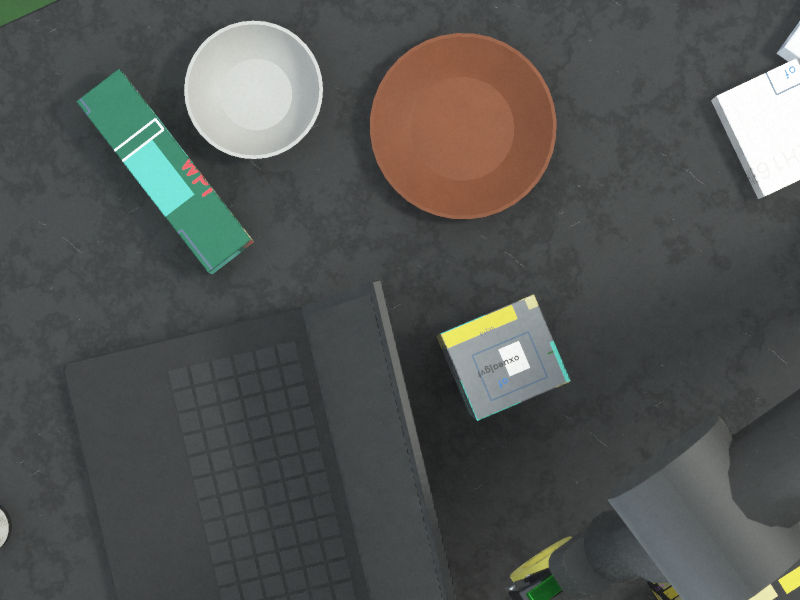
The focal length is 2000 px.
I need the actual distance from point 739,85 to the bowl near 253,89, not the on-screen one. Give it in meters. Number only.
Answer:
0.41
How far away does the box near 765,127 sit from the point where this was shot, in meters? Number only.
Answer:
1.69
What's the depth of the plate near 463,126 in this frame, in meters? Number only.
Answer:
1.72
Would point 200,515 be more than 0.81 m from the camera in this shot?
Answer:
yes
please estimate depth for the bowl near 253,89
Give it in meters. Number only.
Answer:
1.72
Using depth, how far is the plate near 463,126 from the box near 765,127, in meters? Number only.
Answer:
0.26
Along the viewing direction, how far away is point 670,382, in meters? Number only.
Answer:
1.71
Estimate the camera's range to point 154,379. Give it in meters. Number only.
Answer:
1.70
